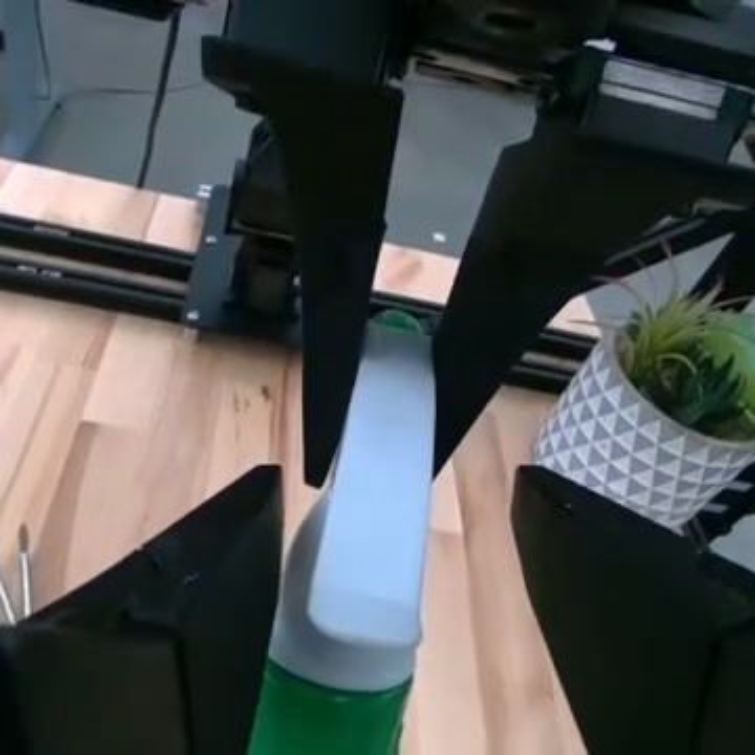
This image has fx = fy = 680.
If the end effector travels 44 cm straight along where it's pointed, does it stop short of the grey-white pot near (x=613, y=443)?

Nope

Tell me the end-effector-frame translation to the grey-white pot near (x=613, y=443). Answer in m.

0.177 m to the right, 0.143 m down and 0.330 m forward

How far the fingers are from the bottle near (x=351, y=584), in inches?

1.2 in

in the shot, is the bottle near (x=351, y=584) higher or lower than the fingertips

Lower

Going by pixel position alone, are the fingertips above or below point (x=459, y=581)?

Above

